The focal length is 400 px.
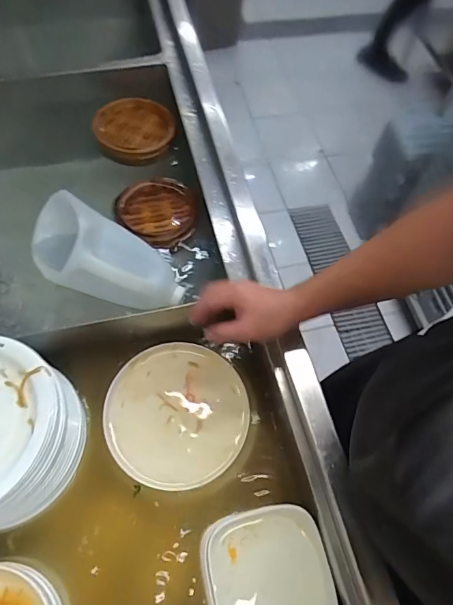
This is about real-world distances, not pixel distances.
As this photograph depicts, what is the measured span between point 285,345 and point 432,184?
1.331 m

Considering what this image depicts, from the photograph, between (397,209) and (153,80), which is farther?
(397,209)

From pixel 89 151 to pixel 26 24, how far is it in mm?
541

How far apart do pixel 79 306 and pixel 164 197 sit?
0.936 ft

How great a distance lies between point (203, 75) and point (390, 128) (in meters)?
0.807

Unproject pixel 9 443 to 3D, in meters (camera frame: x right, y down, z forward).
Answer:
(-0.267, 0.174, 0.491)

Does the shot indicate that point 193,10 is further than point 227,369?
Yes

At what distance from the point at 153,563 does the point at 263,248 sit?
495 mm

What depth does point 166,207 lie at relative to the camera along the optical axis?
812 mm

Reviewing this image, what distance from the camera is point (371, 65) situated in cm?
230.6

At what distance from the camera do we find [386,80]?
2352 mm

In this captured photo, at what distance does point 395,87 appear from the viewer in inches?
93.50

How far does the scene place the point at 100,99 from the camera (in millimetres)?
918

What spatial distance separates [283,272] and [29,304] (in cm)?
115.4

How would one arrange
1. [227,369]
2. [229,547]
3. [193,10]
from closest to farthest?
1. [229,547]
2. [227,369]
3. [193,10]

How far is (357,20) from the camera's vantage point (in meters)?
2.293

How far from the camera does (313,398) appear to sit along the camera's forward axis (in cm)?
52.5

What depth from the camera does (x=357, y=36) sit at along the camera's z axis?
7.110ft

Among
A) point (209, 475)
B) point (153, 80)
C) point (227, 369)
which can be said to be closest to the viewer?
point (209, 475)

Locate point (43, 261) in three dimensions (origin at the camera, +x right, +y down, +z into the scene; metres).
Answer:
(-0.326, -0.074, 0.710)

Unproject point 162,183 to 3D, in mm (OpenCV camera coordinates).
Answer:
(-130, -243, 813)

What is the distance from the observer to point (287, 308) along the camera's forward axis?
0.499 m

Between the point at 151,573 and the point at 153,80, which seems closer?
the point at 151,573
